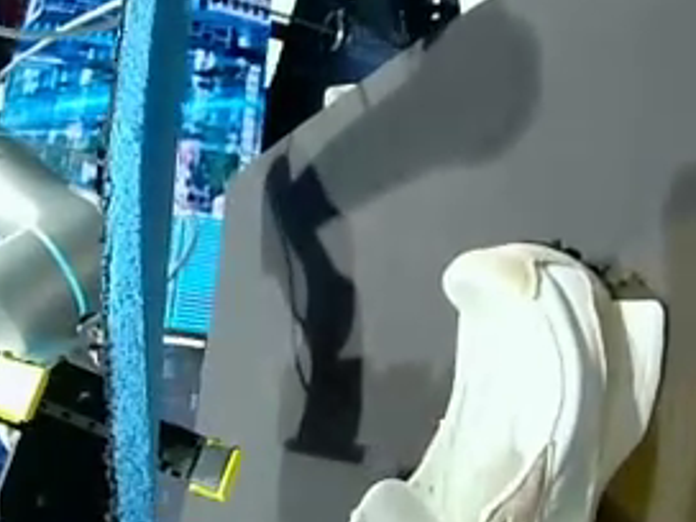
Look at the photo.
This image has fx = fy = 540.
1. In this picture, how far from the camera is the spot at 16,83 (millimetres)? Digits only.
2074
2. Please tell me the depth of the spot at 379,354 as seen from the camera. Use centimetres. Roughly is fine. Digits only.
50
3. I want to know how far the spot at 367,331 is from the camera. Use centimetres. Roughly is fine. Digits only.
52
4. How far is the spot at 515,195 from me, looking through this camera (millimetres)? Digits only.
386
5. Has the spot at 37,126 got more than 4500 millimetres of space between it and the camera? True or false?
False.
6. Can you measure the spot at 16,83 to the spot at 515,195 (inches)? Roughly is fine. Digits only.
96
